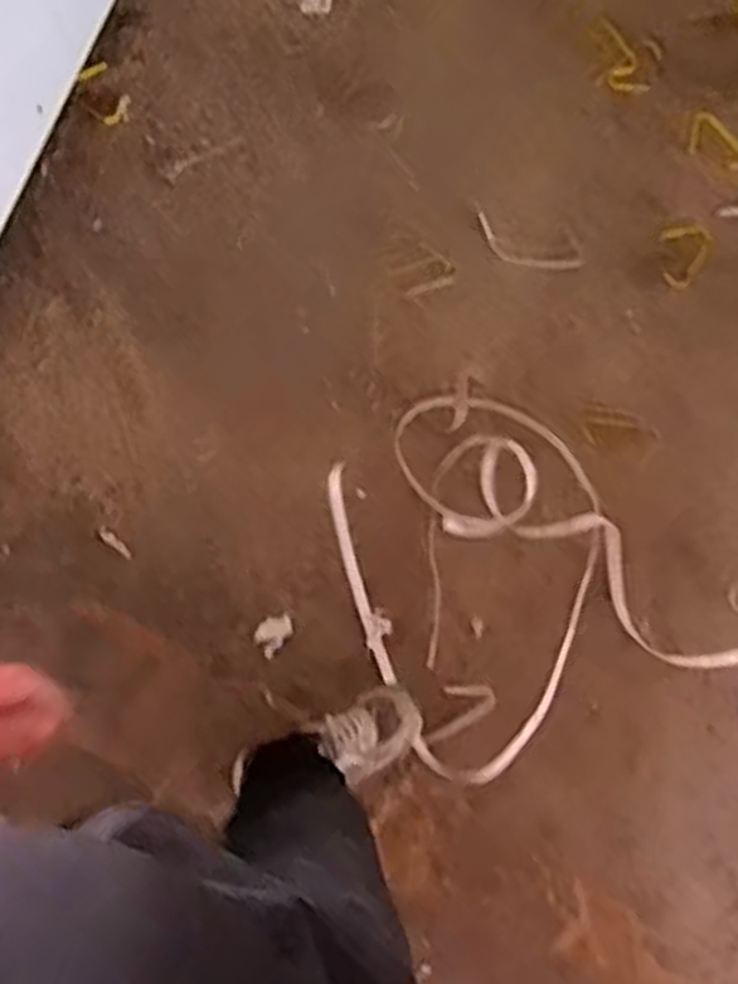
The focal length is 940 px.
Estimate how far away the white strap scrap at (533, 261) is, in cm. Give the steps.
Edges: (482, 234), (583, 258)
Actual span ≈ 18.7 cm
Apparent span = √((583 - 482)² + (258 - 234)²) = 104 px
Depth = focal length × actual span / apparent span = 940 × 18.7 / 104 = 169.0 cm
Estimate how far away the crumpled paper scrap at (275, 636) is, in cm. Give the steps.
Edges: (288, 613), (257, 646)
Actual span ≈ 7.1 cm
Apparent span = √((288 - 257)² + (646 - 613)²) = 45 px
Depth = focal length × actual span / apparent span = 940 × 7.1 / 45 = 148.3 cm
